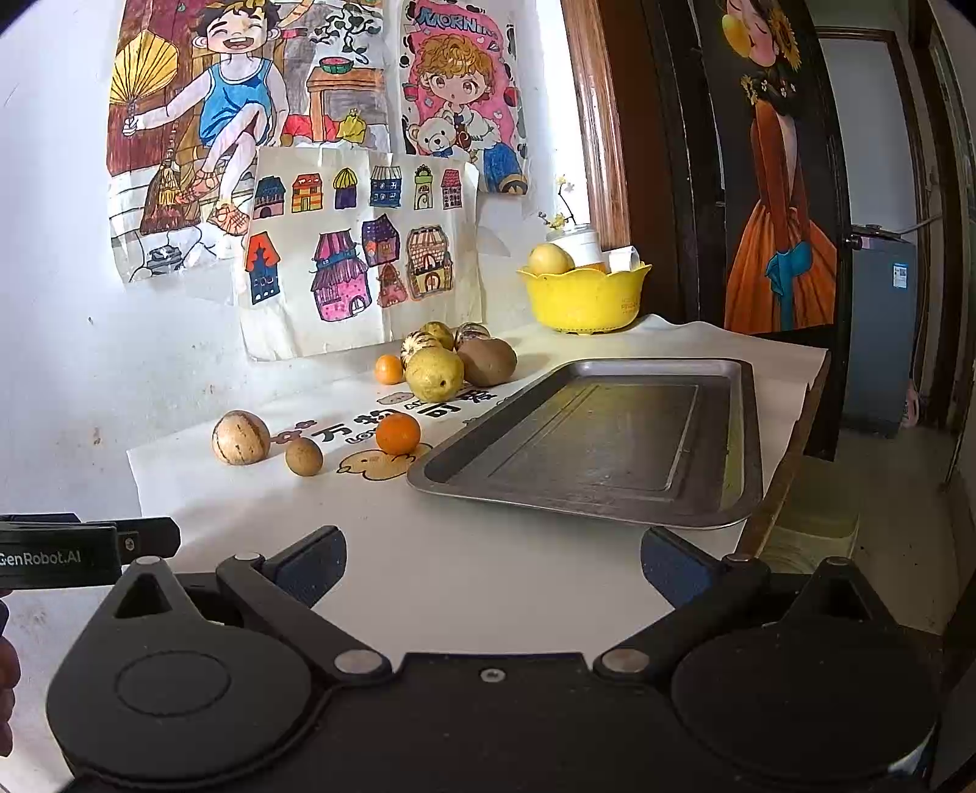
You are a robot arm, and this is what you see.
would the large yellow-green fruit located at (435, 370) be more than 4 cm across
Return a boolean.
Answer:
true
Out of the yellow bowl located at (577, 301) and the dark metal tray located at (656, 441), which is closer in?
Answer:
Weighing the yellow bowl located at (577, 301) against the dark metal tray located at (656, 441) for camera distance, the nearer is the dark metal tray.
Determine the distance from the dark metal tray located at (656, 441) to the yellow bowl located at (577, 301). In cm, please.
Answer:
The Euclidean distance from the dark metal tray located at (656, 441) to the yellow bowl located at (577, 301) measures 37.2 cm.
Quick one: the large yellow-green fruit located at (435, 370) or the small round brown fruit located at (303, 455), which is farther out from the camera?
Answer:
In terms of distance to the camera, between the small round brown fruit located at (303, 455) and the large yellow-green fruit located at (435, 370) the larger belongs to the large yellow-green fruit.
